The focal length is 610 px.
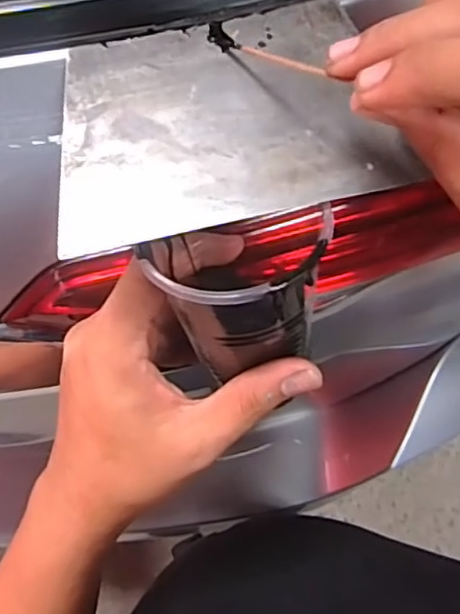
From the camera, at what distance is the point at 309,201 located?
234 millimetres

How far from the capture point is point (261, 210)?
9.16 inches

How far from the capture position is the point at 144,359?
0.265 meters

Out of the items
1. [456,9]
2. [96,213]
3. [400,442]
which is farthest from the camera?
[400,442]

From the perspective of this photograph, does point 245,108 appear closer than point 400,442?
Yes

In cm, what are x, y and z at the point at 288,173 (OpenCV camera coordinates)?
(2.2, -5.0, 23.4)

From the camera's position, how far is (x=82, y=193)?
0.227 meters

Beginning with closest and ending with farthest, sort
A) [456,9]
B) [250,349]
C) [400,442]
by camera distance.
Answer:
[456,9] < [250,349] < [400,442]

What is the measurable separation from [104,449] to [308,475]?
1.875 ft

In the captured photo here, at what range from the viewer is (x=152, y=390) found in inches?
10.45

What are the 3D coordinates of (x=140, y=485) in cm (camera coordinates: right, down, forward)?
(-4.0, 7.9, 26.8)

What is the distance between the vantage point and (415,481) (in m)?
1.581

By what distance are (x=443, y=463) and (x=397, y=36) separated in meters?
1.584

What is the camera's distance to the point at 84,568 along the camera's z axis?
11.46 inches

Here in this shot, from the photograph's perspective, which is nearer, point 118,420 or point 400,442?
point 118,420

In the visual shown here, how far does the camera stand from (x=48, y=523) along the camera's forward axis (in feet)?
0.952

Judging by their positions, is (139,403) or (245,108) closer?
(245,108)

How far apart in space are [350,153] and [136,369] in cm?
12.4

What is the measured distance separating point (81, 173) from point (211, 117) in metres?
0.054

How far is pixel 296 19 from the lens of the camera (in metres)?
0.248

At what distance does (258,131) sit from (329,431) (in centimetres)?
56.2

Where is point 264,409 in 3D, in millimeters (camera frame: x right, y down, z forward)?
(15, 44, 263)

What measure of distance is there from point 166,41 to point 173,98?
0.080 ft
